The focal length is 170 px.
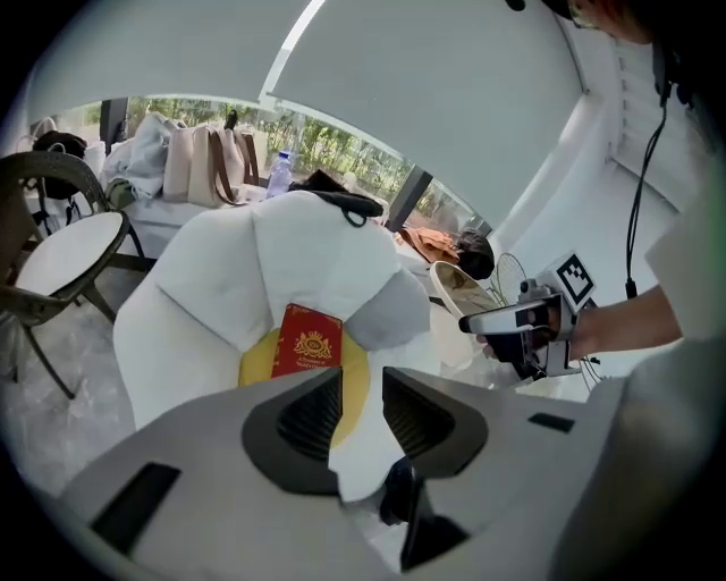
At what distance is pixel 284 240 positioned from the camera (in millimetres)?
398

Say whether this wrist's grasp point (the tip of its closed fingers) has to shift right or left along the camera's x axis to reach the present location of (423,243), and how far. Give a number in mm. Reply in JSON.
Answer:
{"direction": "right", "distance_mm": 360}

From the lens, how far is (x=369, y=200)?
50.3 cm

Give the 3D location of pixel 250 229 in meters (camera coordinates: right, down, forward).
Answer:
(-0.263, -0.135, 0.348)

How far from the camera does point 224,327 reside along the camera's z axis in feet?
1.070

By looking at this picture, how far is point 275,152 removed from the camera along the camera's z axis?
2.545ft

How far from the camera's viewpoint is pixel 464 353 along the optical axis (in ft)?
2.718

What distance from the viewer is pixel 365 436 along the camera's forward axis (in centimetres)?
39.0

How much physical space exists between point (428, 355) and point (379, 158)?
3.891ft

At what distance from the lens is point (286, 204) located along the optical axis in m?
0.391

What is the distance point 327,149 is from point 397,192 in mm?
529

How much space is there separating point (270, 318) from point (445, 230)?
61.76 inches

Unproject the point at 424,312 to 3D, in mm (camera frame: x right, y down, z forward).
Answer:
(228, 93, 603)

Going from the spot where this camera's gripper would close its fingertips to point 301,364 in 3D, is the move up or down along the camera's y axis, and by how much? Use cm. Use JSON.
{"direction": "down", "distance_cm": 13.9}

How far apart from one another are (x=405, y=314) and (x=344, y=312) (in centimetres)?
21.2

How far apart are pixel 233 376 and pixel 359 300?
1.350 feet

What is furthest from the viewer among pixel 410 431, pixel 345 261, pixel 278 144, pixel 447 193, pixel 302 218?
pixel 447 193

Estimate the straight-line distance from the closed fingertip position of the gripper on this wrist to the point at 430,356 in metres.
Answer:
0.557

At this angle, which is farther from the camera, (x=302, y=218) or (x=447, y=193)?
(x=447, y=193)

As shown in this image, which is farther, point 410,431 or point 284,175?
point 284,175

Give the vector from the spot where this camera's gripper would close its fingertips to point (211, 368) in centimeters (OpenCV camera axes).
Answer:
(-32.1, 11.5, 15.7)

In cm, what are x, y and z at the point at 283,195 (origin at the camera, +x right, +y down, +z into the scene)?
(-20.9, -24.2, 39.7)

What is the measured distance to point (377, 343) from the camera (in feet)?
1.925

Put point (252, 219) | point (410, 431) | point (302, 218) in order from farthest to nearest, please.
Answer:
point (302, 218) → point (252, 219) → point (410, 431)

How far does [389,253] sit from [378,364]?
0.380 meters

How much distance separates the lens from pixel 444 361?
0.729 meters

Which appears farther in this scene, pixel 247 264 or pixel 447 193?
pixel 447 193
